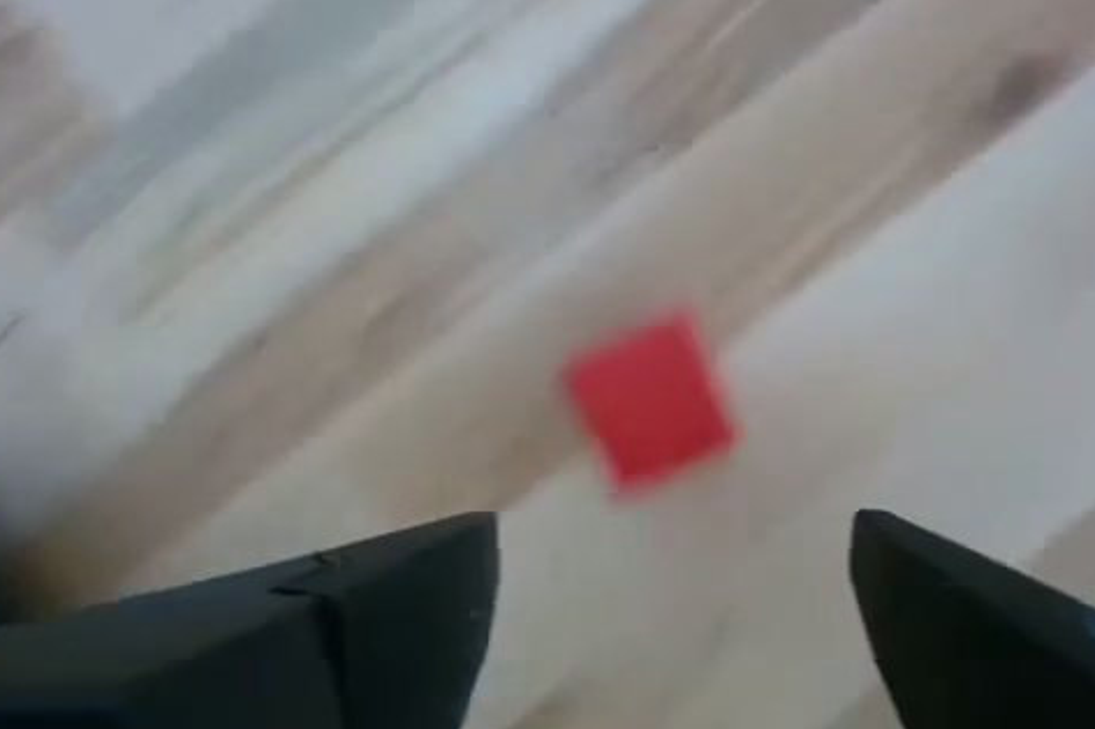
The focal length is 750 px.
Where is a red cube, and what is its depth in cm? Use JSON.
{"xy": [649, 399], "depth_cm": 15.6}
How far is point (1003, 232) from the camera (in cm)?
18.4
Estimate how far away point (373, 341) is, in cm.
18.2
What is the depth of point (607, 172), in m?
0.181
